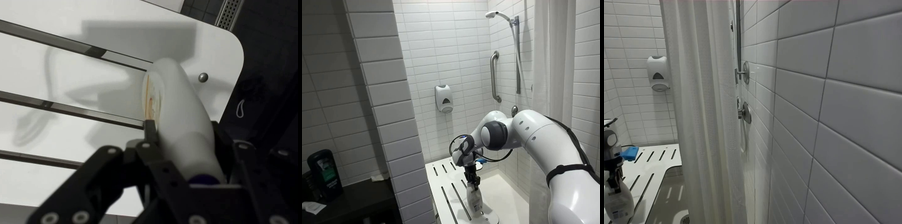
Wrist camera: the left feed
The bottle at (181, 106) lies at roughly 15.2 cm from the camera.
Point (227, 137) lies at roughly 14.3 cm from the camera.
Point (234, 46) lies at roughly 33.5 cm from the camera.
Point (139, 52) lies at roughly 30.9 cm from the camera.
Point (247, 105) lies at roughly 97.4 cm from the camera.
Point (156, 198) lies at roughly 8.9 cm from the camera.
